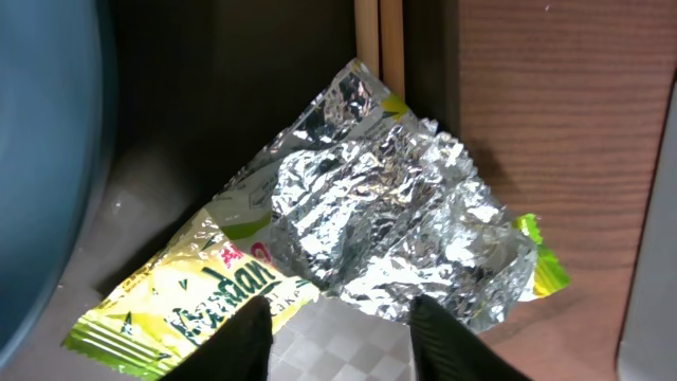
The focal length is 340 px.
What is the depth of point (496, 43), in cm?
13.0
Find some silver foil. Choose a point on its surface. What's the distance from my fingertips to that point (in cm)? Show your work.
Where the fingertips would meet: at (337, 312), depth ≈ 9.5 cm
Silver foil: at (394, 232), depth ≈ 11.0 cm
Forward = object depth - fingertip depth = 11.0 - 9.5 = 1.5 cm
Right of the fingertips ≈ 1.8 cm
Down from the fingertips ≈ -2.1 cm
Distance = √(forward² + right² + down²) = √(1.5² + 1.8² + (-2.1)²) = 3.1 cm
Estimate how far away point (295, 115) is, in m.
0.12
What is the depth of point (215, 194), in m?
0.12
